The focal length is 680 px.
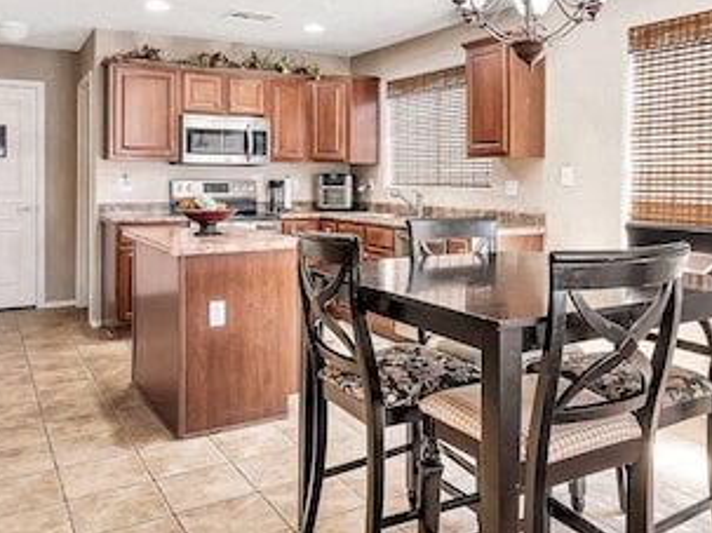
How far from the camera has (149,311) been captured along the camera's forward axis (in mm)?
3783

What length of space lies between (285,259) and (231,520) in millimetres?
1317

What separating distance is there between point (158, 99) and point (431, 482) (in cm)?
440

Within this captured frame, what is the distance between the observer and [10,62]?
242 inches

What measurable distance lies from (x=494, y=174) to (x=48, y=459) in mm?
3299

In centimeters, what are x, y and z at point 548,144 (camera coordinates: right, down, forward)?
(127, -81, 434)

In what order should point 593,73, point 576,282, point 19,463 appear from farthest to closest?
point 593,73, point 19,463, point 576,282

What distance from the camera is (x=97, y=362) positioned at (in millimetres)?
4703

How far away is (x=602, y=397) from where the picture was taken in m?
1.96

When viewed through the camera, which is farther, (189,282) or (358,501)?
(189,282)

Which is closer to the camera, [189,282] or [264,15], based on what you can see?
[189,282]

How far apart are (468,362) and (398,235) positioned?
265 centimetres

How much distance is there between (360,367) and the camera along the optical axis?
6.61ft

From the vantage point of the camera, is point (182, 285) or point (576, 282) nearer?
point (576, 282)

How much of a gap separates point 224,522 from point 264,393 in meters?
1.01

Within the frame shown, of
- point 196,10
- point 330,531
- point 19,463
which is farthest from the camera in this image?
point 196,10

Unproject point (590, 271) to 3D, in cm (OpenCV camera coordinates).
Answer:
(53, 1, 152)

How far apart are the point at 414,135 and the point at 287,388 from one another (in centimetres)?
300

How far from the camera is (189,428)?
11.2ft

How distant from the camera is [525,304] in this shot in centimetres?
176

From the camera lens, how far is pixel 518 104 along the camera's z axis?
4307mm

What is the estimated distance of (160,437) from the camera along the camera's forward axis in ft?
11.2

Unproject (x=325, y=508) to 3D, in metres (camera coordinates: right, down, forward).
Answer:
(-0.10, 0.89, 2.71)
